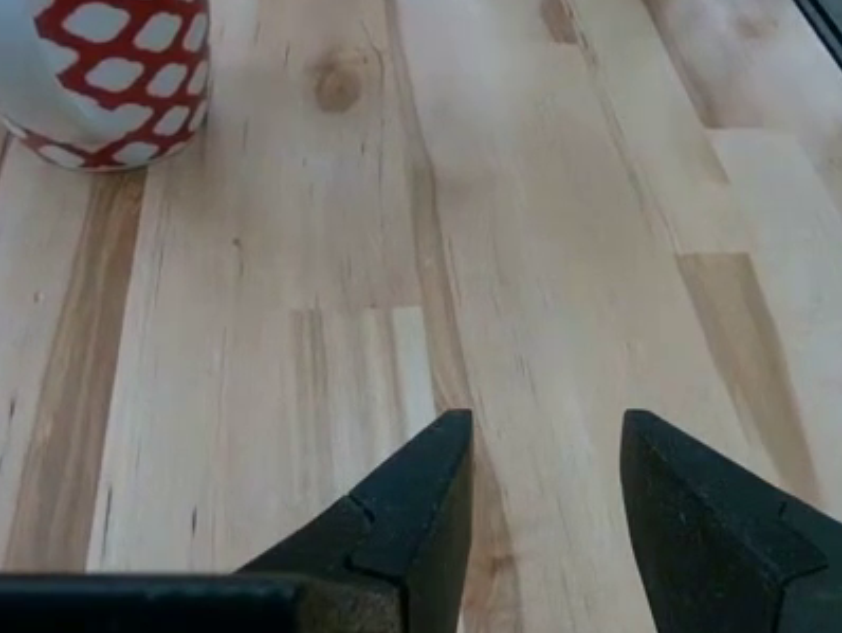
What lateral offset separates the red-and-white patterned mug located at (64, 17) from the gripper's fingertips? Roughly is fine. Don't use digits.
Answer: Left: one hundred nineteen millimetres
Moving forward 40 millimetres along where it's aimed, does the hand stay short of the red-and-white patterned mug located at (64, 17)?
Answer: Yes
